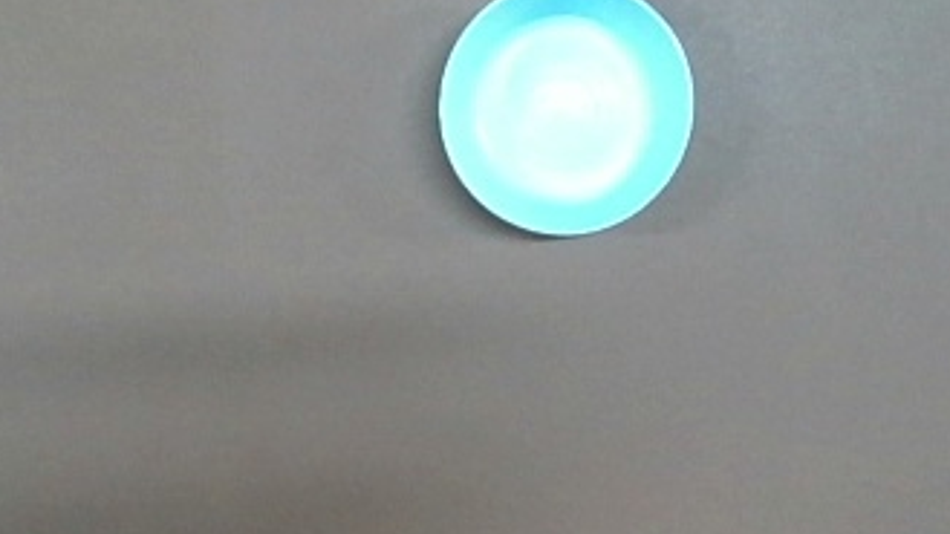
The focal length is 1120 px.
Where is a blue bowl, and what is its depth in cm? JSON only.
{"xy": [564, 102], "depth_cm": 56.5}
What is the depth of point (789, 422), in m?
0.595
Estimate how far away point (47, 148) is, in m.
0.587
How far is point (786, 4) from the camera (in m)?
0.558
